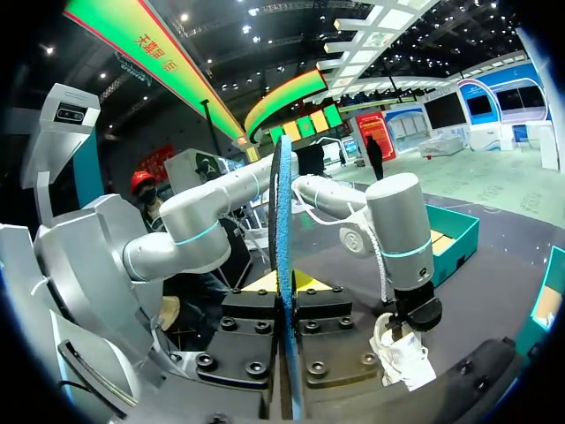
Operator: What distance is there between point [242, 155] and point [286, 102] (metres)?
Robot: 3.0 m
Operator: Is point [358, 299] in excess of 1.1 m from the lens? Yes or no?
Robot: no
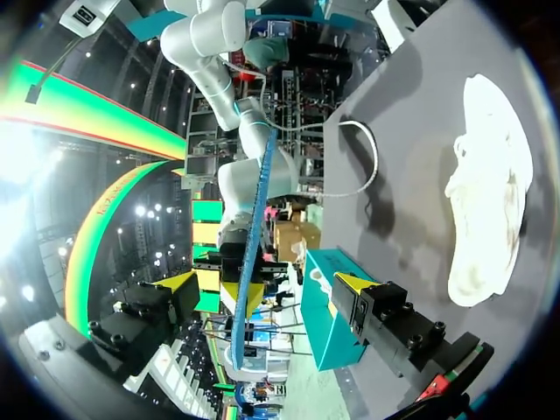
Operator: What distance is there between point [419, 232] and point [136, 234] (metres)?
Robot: 6.3 m
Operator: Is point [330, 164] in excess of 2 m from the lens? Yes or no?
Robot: no
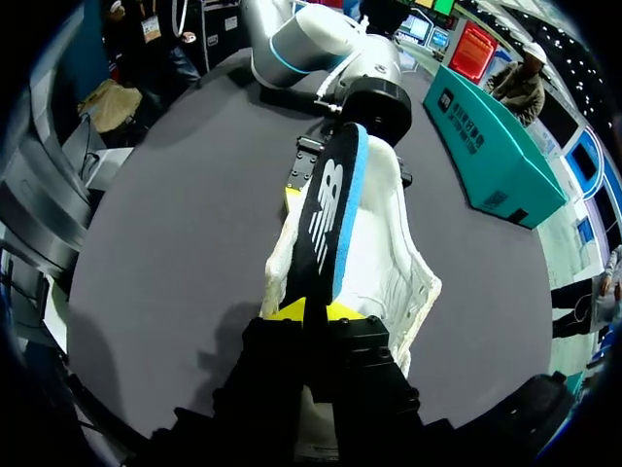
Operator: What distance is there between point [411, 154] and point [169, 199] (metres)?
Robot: 0.4 m
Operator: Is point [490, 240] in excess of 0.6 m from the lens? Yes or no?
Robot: no
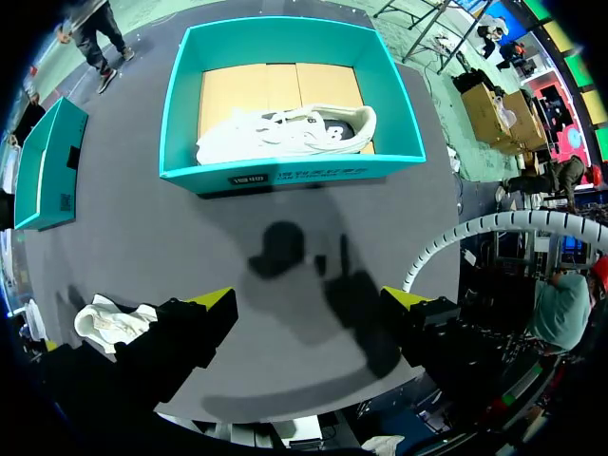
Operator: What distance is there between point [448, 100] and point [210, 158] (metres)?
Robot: 2.3 m
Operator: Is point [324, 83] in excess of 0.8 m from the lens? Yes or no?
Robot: no
